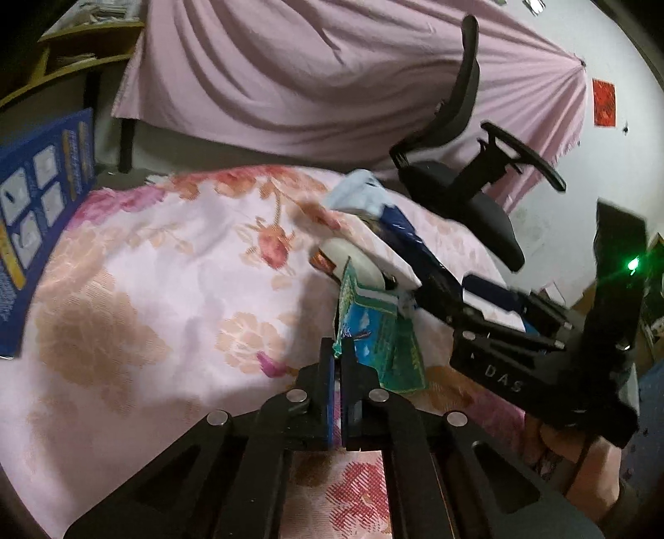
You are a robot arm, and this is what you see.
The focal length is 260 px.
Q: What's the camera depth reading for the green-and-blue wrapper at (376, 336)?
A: 14.3 centimeters from the camera.
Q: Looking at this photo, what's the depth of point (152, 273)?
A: It's roughly 11.2 centimeters from the lens.
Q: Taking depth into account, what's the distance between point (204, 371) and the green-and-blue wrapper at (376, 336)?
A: Estimated: 9.4 centimeters.
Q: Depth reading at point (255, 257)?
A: It's roughly 15.1 centimeters from the lens.
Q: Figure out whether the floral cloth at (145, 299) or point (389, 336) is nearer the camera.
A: Going with the floral cloth at (145, 299).
